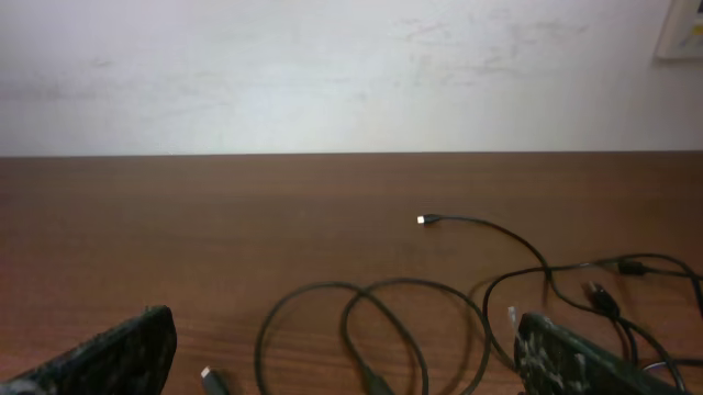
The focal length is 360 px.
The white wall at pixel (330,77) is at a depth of 58.2 cm.
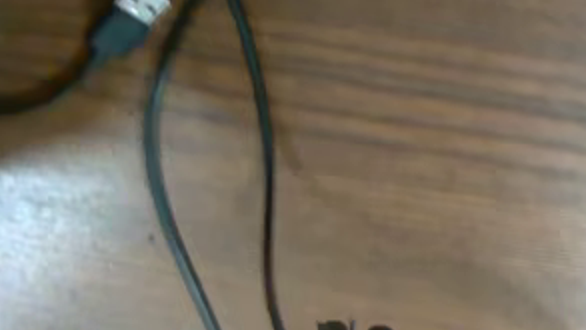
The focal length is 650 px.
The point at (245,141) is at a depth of 22.3 cm.
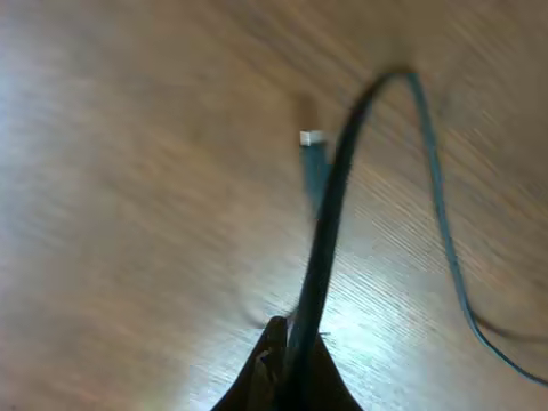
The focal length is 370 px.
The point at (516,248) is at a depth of 20.2 cm.
